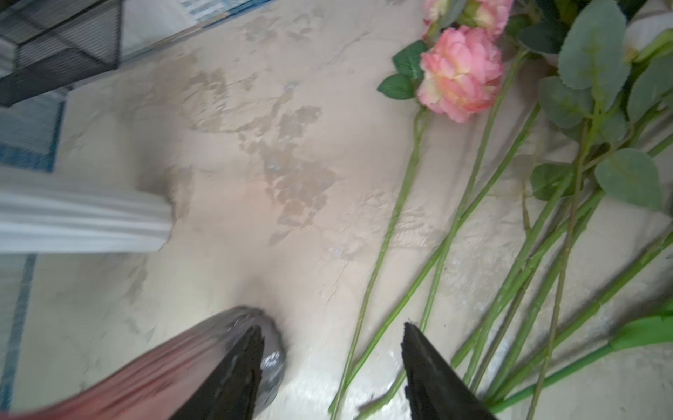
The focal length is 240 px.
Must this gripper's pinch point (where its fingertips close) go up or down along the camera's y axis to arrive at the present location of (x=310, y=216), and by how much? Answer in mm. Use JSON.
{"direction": "up", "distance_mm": 40}

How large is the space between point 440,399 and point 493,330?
182 mm

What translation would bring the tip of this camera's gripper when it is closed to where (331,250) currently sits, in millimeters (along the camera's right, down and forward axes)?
(0, -5, 170)

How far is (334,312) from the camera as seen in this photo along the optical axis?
0.25 m

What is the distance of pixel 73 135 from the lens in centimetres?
50.9

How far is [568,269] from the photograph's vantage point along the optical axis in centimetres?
19.2

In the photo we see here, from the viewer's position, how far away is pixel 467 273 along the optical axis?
215 millimetres

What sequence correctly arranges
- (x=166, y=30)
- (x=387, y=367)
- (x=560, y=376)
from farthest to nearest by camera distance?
(x=166, y=30), (x=387, y=367), (x=560, y=376)

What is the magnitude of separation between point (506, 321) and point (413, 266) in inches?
3.25

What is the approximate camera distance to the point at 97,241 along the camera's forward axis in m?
0.28

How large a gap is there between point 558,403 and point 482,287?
0.297 ft

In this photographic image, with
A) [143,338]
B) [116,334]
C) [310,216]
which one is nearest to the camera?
[310,216]

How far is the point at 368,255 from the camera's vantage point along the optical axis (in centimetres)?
24.9

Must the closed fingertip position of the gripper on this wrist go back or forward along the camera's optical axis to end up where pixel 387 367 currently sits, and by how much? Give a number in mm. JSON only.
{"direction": "forward", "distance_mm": 132}

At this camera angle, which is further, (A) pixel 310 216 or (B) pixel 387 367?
(A) pixel 310 216

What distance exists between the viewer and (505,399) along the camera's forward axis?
186mm

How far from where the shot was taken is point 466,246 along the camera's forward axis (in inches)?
8.58

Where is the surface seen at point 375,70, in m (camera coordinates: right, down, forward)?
(0.051, -0.151, 0.279)

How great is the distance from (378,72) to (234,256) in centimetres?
27.9

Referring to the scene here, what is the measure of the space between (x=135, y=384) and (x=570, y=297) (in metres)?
0.32

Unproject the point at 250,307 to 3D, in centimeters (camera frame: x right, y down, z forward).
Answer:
(-10.0, 11.4, 28.7)

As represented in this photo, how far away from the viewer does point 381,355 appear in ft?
0.75

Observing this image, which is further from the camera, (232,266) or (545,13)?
(232,266)

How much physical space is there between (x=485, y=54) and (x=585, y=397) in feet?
0.85

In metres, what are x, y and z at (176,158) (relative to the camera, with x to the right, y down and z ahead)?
(-0.249, -0.073, 0.378)

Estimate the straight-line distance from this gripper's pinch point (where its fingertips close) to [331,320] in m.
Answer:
0.17
